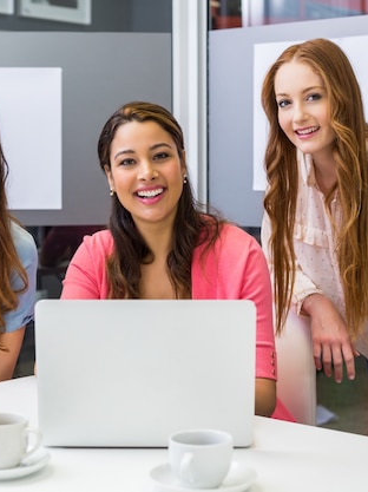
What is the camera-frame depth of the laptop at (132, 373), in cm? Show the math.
Opposite edges: (36, 373), (255, 373)
Actual size across the view ≈ 32.0 cm
Apparent size = 255 - 36 = 219 px
Focal length ≈ 940 px
Distance from the camera = focal length × actual size / apparent size = 940 × 32.0 / 219 = 137.4 cm
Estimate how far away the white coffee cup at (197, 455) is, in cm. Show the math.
Opposite edges: (168, 459), (231, 459)
Actual size across the view ≈ 7.9 cm
Apparent size = 231 - 168 = 63 px
Distance from the camera = focal length × actual size / apparent size = 940 × 7.9 / 63 = 117.9 cm
